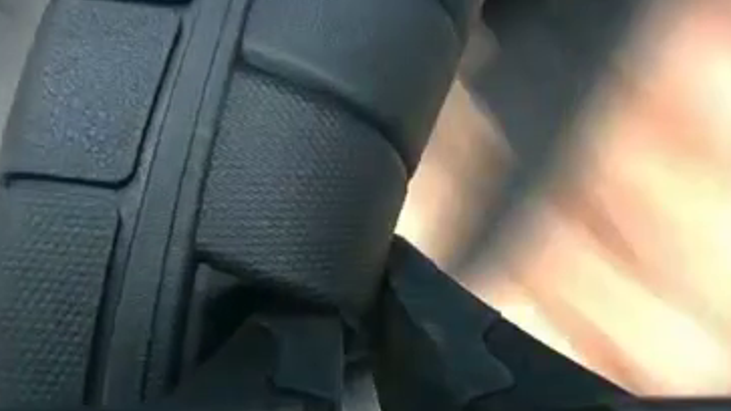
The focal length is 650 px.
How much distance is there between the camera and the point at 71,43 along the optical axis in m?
0.084

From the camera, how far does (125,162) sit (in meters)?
0.081

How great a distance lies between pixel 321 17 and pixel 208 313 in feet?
0.139

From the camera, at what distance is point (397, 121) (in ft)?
0.301

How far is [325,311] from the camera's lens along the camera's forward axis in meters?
0.079

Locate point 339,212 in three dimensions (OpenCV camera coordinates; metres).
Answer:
(-0.004, 0.001, 0.085)

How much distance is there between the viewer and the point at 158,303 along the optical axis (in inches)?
3.10

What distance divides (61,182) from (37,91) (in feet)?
0.044

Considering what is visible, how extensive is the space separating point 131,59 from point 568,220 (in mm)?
325

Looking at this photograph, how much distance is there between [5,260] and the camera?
0.078 meters

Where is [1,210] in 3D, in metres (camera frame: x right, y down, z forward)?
(-0.046, 0.001, 0.079)

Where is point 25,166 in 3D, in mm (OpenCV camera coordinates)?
(-43, -5, 79)

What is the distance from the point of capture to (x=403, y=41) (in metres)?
0.093

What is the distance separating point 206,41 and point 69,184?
0.026 meters

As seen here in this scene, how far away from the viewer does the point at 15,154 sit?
80 mm

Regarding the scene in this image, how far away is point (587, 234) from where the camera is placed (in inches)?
14.69

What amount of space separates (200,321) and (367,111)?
35mm

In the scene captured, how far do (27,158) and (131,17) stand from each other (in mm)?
24
